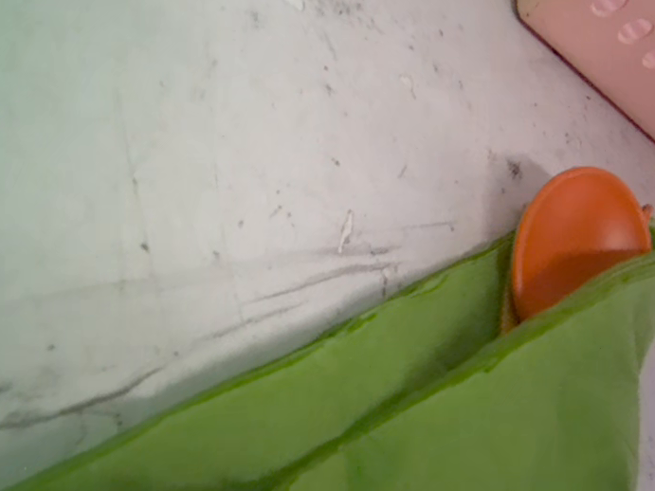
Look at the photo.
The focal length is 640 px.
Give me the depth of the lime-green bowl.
no lime-green bowl in this image
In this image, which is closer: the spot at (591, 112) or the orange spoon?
the orange spoon
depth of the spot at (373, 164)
14.6 cm
